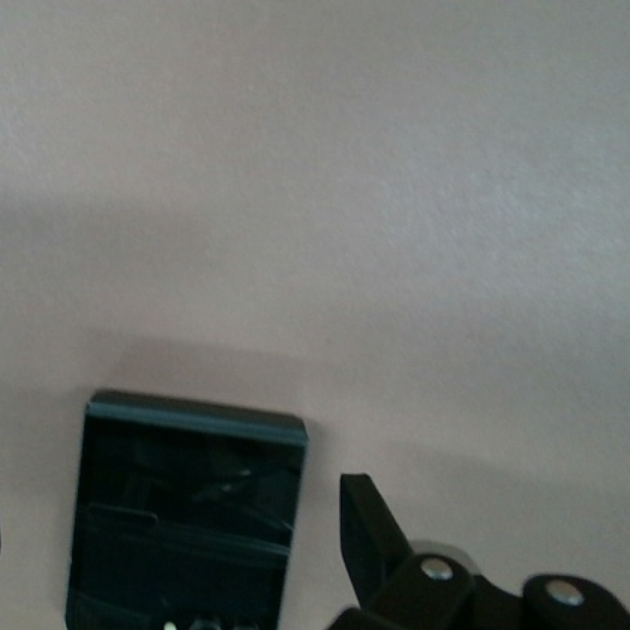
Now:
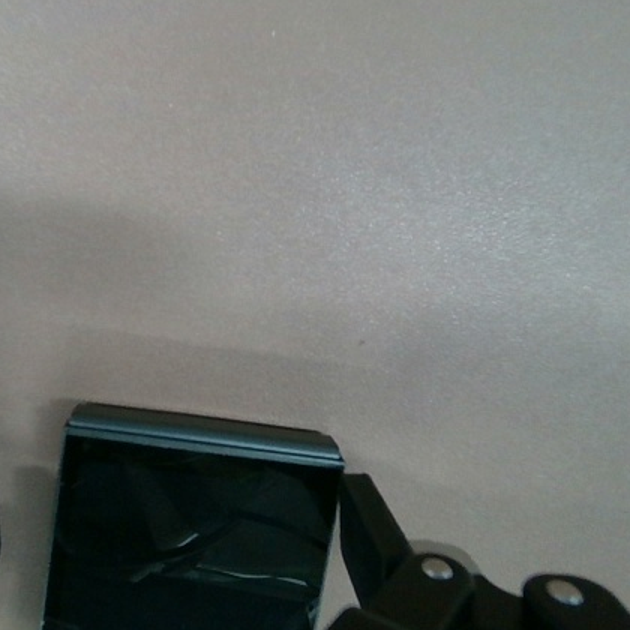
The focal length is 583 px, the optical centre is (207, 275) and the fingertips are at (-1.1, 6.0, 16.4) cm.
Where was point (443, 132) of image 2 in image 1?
[437, 123]
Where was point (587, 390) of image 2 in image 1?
[572, 373]
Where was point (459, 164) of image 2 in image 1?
[453, 156]
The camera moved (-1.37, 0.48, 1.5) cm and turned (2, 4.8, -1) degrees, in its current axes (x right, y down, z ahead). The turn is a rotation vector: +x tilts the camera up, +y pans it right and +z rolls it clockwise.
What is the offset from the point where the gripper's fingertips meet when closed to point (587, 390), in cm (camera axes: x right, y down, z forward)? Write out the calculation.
In image 1: (572, 373)
Lens distortion: small
Without the rotation = (572, 373) rotated by (-2, -4.8, 1) degrees = (508, 395)
Shift in x = 508 - 587 = -79 px
Pixels from centre = 508 - 207 = 301 px
Depth = (focal length * move right - pixels from centre * move ahead) / shift = (583 * (-1.37) - 301 * 1.5) / (-79) = (-798.71 - 451.5) / (-79) = -1250.21 / (-79) = 15.8 cm
Right of the camera = (x - centre x) * depth / focal length = (587 - 207) * 15.8 / 583 = 10.3 cm
Down from the camera = (y - centre y) * depth / focal length = (390 - 275) * 15.8 / 583 = 3.1 cm
From the fingertips = (right, down, depth) - fingertips = (10.3, 3.1, 15.8) - (-1.1, 6.0, 16.4) = (11.4, -2.9, -0.6) cm
Between the fingers? no
